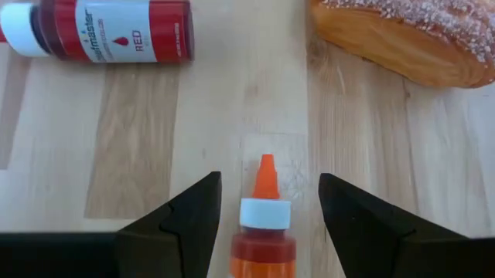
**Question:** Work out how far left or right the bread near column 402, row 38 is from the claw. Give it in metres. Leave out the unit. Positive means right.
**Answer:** 0.083

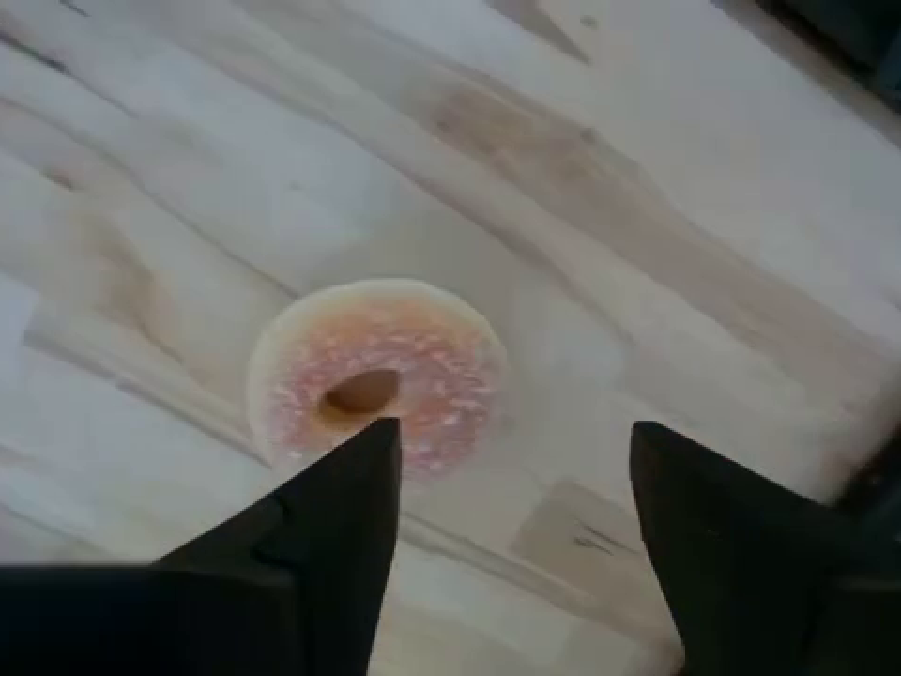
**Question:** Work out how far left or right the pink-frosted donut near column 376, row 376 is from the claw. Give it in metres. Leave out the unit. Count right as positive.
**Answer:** -0.040

